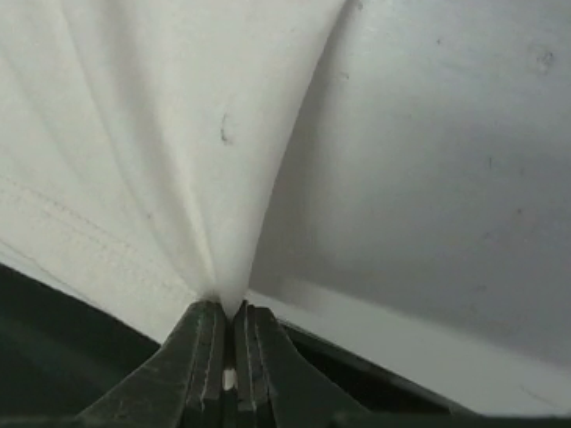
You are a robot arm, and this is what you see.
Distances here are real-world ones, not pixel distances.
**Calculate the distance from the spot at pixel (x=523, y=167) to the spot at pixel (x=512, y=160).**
It comes to 0.3 cm.

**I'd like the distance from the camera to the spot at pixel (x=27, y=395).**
The depth is 25.5 cm.

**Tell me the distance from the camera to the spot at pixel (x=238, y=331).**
It's 13.0 cm away.

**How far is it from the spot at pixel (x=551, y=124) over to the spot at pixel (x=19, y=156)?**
About 13.3 cm, straight-line.

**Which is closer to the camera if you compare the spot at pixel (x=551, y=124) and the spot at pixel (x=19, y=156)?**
The spot at pixel (x=551, y=124), it seems.

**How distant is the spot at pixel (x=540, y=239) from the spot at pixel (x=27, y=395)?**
Estimated: 21.6 cm.

